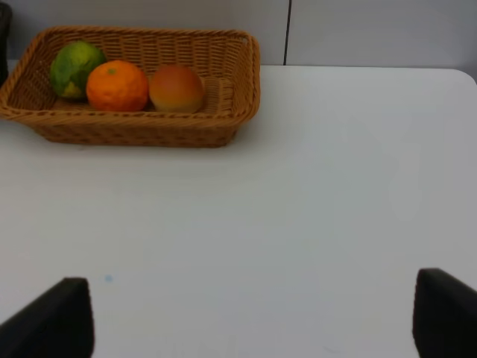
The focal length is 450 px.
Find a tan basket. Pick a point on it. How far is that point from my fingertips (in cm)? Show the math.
Where the fingertips would meet: at (249, 293), depth ≈ 12.0 cm
Tan basket: at (224, 57), depth ≈ 65.0 cm
Ahead = object depth - fingertip depth = 65.0 - 12.0 = 53.0 cm
Right of the fingertips ≈ -2.5 cm
Down from the fingertips ≈ -20.4 cm
Distance = √(ahead² + right² + down²) = √(53.0² + (-2.5)² + (-20.4)²) = 56.8 cm
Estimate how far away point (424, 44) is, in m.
0.676
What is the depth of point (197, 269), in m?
0.447
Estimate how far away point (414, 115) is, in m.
0.624
